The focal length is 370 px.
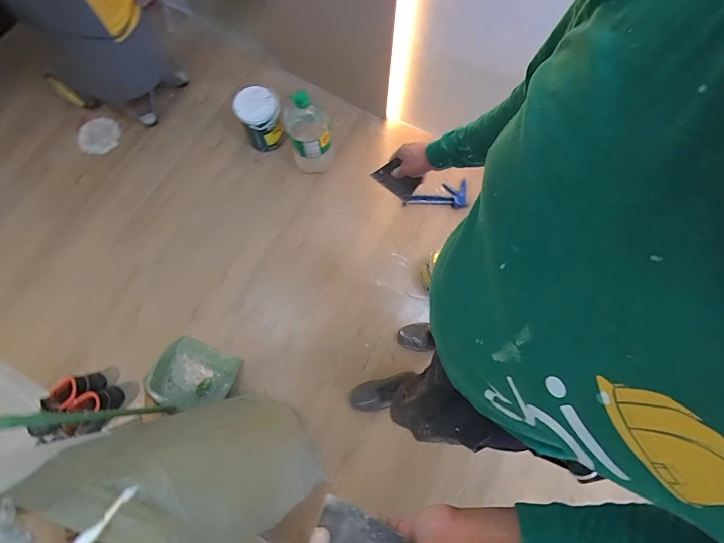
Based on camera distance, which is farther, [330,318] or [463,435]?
[330,318]

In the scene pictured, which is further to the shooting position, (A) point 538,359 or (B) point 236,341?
(B) point 236,341

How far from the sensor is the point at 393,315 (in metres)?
1.556

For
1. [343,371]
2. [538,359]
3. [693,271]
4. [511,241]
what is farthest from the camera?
[343,371]

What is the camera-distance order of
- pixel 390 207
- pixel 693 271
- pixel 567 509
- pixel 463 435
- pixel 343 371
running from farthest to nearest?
pixel 390 207, pixel 343 371, pixel 463 435, pixel 567 509, pixel 693 271

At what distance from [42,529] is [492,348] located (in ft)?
2.810

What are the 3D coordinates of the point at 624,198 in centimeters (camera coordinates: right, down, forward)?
(13.4, -3.7, 19.0)

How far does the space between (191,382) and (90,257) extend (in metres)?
0.649

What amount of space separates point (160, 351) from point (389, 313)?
97.3cm

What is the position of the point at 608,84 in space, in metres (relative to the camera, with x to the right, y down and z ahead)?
(0.139, -0.105, 0.208)

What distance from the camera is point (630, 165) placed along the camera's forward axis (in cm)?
19.0

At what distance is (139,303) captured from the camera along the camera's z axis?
1525 mm

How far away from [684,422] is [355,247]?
153.1 cm

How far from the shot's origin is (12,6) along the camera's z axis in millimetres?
1433

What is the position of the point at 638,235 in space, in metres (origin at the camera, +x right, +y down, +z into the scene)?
(0.135, -0.018, 0.181)

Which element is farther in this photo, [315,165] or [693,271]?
[315,165]

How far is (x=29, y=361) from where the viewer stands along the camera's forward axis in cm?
141.0

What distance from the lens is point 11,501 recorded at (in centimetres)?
68.3

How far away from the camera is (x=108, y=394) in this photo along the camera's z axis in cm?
139.6

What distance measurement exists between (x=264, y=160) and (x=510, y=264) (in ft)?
5.650

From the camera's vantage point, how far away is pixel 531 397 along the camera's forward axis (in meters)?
0.249

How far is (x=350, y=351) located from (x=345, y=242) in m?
0.489

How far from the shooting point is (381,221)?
169.8cm
